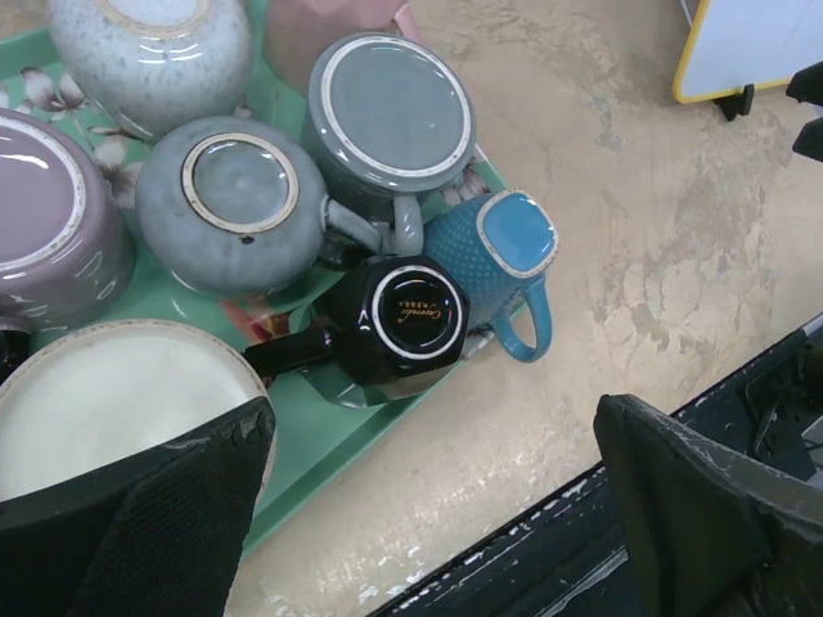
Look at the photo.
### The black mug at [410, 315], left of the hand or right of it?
Left.

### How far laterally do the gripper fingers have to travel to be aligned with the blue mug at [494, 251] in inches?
Right: 0.7 in.

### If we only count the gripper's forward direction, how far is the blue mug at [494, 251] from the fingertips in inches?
5.9 in.

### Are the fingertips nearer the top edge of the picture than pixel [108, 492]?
Yes.

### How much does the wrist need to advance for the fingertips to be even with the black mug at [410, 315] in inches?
3.9 in.

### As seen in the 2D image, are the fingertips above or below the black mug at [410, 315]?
Below.

